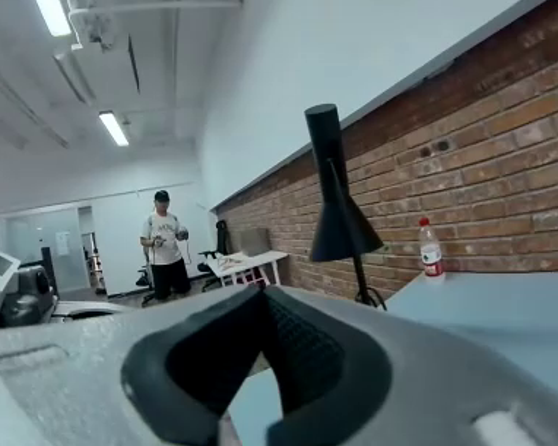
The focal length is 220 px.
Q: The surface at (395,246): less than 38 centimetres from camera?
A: Nope
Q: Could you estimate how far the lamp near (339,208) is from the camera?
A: 32.9 centimetres
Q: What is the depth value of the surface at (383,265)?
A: 100.2 centimetres
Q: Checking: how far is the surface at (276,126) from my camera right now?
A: 123.2 centimetres
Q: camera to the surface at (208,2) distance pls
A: 103.1 centimetres
